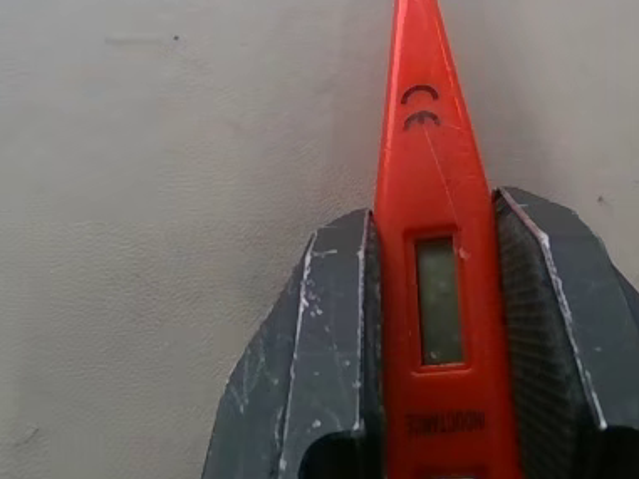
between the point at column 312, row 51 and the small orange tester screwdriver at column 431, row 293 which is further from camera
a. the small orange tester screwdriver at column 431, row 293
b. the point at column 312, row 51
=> b. the point at column 312, row 51
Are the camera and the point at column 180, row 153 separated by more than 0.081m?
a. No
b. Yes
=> b. Yes
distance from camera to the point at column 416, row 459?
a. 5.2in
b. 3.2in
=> b. 3.2in
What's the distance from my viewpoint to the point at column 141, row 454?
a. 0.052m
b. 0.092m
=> b. 0.092m
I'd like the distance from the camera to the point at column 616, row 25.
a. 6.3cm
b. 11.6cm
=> b. 11.6cm
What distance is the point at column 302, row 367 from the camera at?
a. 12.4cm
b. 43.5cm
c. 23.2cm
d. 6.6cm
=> d. 6.6cm
